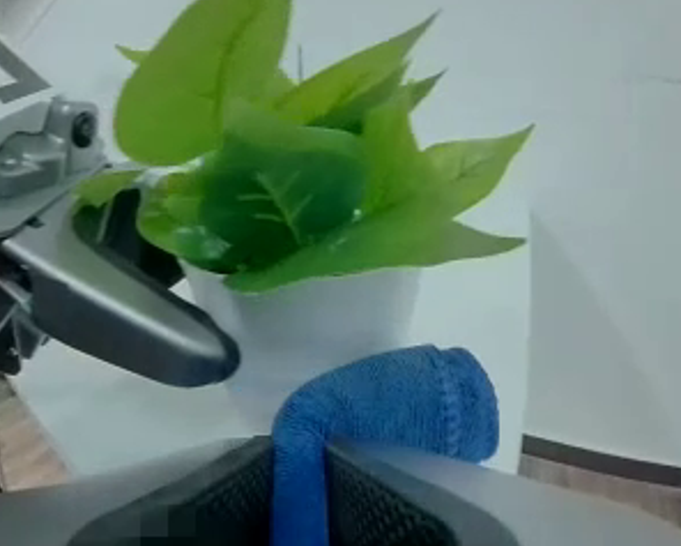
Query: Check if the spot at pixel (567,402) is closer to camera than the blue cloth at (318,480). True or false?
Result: False.
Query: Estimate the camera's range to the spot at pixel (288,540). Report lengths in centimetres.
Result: Approx. 9.2 centimetres.
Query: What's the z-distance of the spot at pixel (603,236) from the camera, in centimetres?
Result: Approx. 72.1 centimetres.
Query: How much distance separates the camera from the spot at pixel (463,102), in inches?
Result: Approx. 30.7 inches.
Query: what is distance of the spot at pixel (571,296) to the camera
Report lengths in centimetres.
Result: Approx. 80.6 centimetres.
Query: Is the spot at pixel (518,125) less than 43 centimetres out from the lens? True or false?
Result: False.
